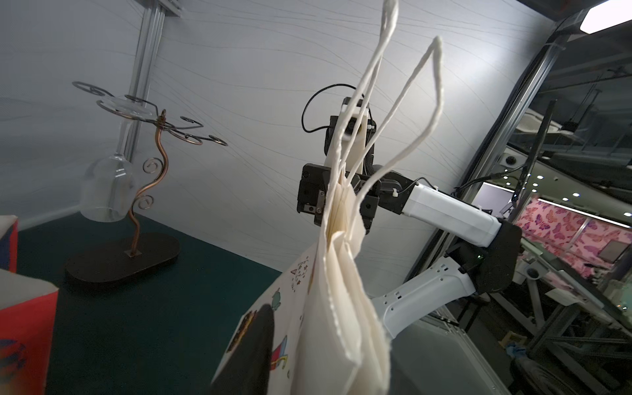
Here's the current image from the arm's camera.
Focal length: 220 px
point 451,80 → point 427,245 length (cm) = 48.1
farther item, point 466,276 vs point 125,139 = point 125,139
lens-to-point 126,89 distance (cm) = 62.0
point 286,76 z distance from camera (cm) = 64.0
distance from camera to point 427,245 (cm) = 74.7
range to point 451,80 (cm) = 63.2
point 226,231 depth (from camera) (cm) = 73.7
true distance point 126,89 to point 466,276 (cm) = 94.3
